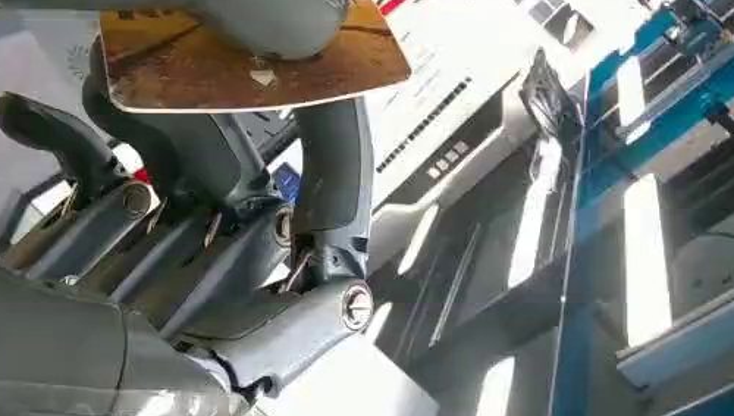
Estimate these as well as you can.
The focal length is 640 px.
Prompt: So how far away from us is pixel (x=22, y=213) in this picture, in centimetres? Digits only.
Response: 317.5

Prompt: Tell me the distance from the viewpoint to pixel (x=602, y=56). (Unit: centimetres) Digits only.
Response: 550.6

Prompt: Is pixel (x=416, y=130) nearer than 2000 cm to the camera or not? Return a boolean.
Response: true

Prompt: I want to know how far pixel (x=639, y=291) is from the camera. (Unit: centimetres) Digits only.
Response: 288.2

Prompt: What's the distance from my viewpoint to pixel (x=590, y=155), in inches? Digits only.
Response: 173.7

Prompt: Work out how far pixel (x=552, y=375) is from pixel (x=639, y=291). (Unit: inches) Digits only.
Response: 21.0

